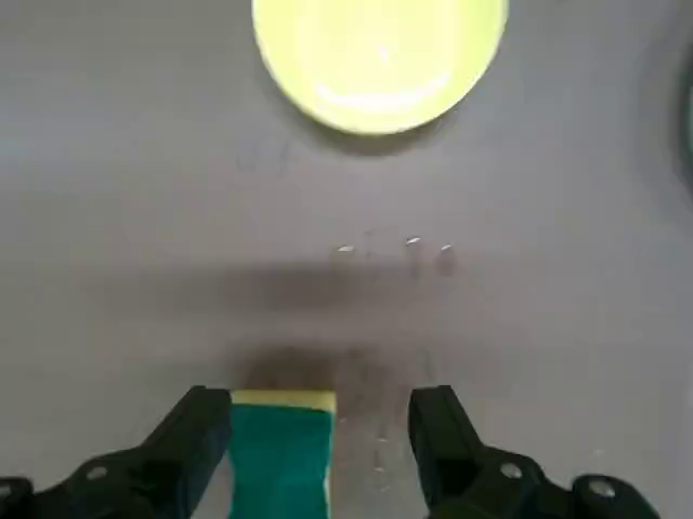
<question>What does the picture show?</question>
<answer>A black two-jawed gripper is around a green and yellow sponge on a wet grey surface, with a round yellow dish beyond it.</answer>
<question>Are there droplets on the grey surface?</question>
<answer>Yes, a few droplets</answer>
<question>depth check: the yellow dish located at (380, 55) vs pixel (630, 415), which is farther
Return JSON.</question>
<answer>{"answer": "pixel (630, 415)"}</answer>
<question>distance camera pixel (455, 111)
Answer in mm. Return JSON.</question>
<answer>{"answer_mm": 247}</answer>
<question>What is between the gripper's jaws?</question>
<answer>A green and yellow sponge</answer>
